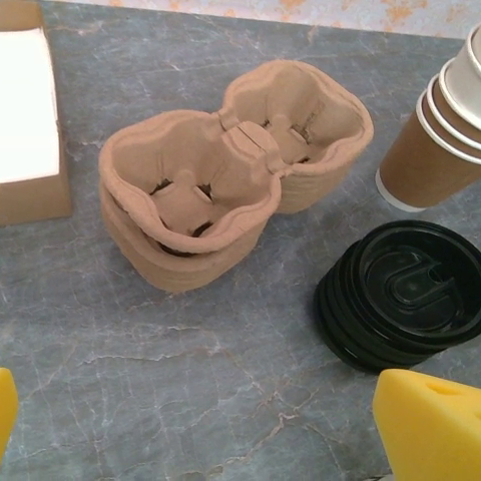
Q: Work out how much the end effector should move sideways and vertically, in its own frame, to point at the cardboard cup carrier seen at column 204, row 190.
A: right by 0.007 m, down by 0.022 m
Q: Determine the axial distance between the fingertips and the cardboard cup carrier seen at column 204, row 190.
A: 0.210 m
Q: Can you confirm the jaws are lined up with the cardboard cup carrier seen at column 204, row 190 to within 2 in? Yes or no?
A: yes
